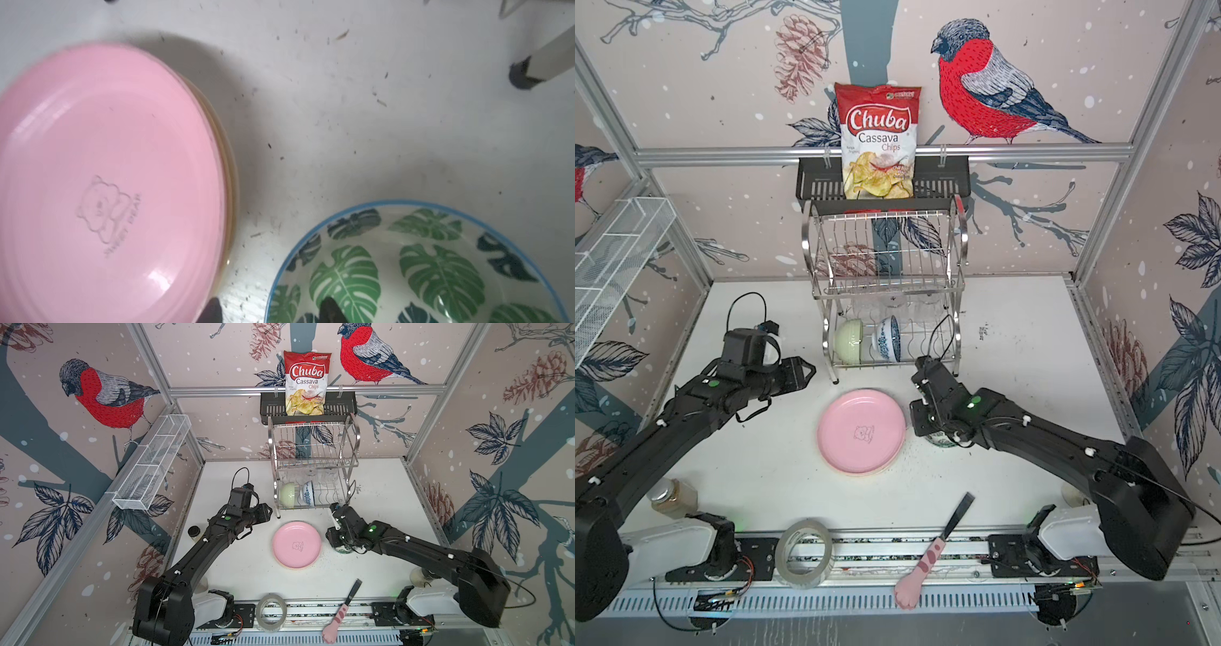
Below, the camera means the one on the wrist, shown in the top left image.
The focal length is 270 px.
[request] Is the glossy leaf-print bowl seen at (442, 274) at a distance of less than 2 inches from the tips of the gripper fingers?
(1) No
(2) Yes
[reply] 1
